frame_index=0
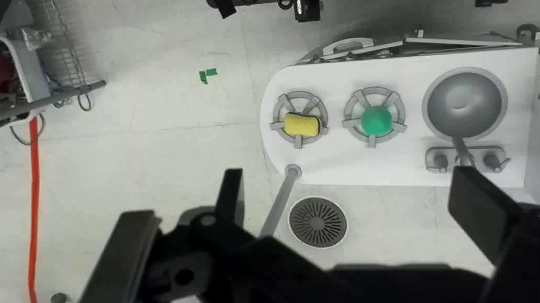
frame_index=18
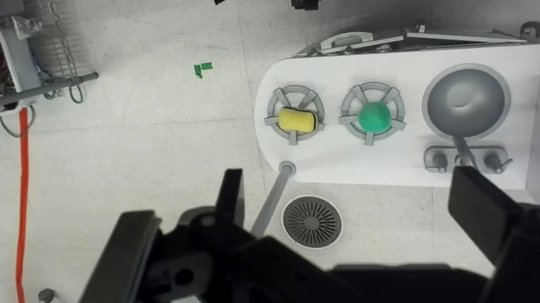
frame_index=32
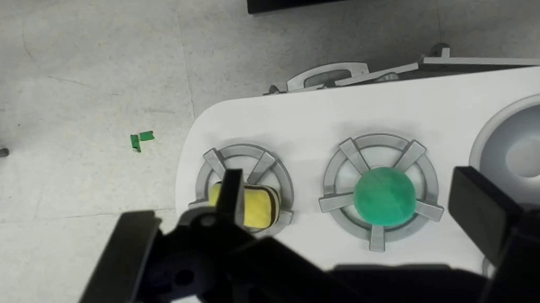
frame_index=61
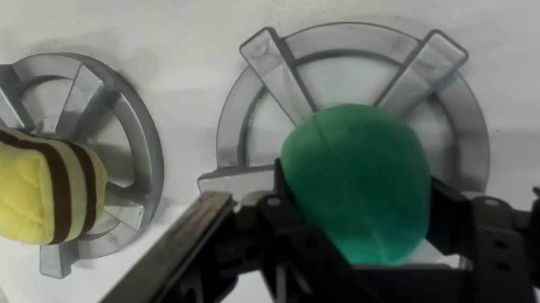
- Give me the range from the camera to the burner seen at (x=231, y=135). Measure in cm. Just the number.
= 22.0
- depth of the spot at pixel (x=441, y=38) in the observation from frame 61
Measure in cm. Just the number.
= 16.6
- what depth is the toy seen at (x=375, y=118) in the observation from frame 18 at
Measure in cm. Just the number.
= 79.2
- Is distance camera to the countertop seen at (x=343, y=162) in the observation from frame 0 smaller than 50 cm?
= nope
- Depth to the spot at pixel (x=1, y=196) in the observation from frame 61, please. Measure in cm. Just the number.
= 19.1
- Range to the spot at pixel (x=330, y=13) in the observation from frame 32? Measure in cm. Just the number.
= 89.0
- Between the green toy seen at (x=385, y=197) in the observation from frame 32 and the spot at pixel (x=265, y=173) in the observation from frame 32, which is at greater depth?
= spot at pixel (x=265, y=173) in the observation from frame 32
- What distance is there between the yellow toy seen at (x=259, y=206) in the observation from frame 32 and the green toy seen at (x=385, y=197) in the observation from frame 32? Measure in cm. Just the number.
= 14.4
